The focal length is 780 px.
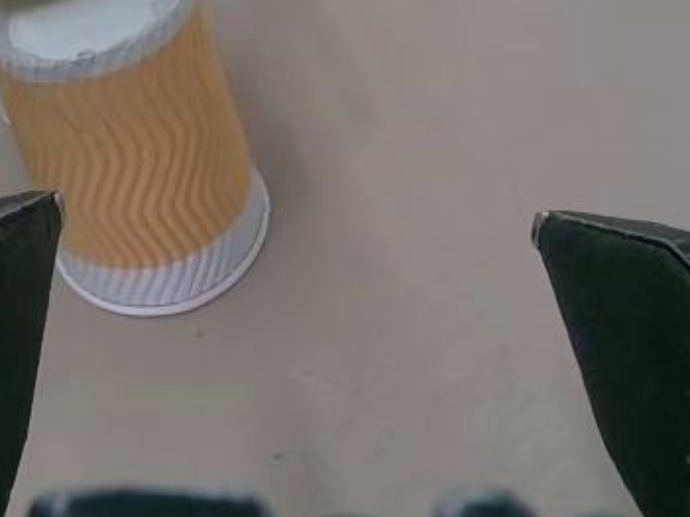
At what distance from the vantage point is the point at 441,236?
0.245 metres

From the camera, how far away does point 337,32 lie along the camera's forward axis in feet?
1.000

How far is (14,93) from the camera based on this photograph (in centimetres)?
16.9

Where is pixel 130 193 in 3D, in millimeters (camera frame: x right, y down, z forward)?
(-53, -16, 188)

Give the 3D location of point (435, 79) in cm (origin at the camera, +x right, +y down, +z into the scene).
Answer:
(3.3, -6.6, 28.6)

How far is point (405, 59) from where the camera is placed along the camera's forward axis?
0.293 m

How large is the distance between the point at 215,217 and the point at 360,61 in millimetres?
113

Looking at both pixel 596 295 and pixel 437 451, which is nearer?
pixel 596 295

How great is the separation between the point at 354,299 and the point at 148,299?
60mm

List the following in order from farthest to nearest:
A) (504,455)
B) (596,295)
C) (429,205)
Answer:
(429,205), (504,455), (596,295)

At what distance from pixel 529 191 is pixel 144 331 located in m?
0.127

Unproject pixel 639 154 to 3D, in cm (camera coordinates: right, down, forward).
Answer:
(9.4, -3.4, 26.0)

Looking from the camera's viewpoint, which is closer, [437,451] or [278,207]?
[437,451]

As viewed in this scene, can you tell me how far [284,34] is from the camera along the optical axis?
30.5 centimetres

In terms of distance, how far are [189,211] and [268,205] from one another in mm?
51

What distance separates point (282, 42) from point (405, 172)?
0.084 m

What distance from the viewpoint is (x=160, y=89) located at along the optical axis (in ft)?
0.564

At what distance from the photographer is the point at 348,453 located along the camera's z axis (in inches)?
8.10

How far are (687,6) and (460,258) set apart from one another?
15.0 centimetres

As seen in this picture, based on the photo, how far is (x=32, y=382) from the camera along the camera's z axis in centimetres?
8.7

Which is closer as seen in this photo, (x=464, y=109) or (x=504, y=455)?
(x=504, y=455)

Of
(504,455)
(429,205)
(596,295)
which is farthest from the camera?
(429,205)

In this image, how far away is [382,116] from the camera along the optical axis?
0.276 m
